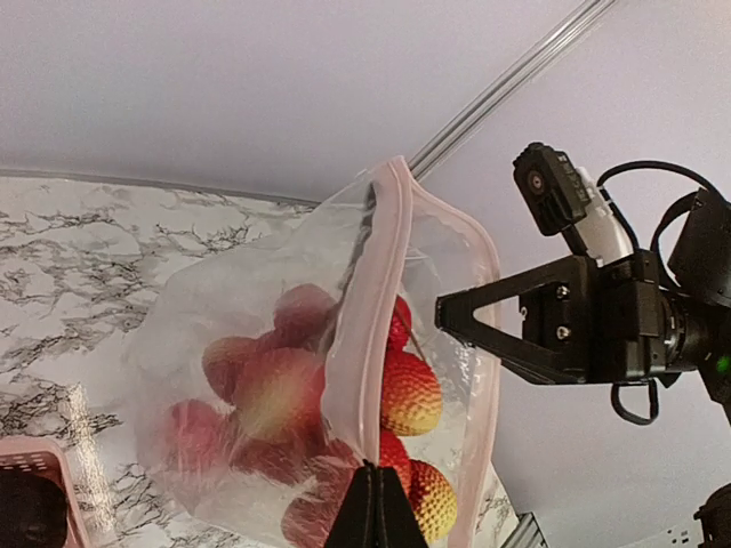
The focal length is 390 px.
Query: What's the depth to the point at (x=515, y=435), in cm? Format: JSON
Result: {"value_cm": 65.6}
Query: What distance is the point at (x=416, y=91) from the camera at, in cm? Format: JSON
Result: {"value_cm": 59.4}
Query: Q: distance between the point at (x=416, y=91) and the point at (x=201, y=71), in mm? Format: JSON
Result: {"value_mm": 351}
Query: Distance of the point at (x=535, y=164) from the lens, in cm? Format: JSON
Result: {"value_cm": 20.8}
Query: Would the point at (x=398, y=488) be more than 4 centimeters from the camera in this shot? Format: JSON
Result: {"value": true}
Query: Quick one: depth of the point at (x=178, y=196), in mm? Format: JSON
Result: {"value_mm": 507}
